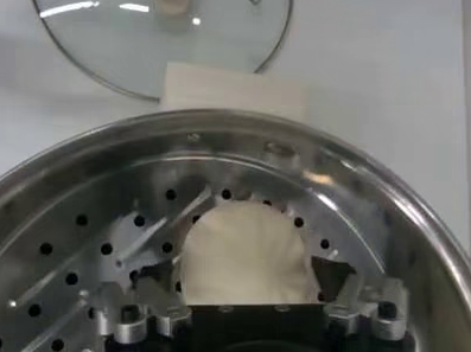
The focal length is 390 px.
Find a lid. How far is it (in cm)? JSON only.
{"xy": [138, 10], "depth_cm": 41.5}
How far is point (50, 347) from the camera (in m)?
0.21
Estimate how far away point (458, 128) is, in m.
0.47
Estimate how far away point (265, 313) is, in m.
0.16
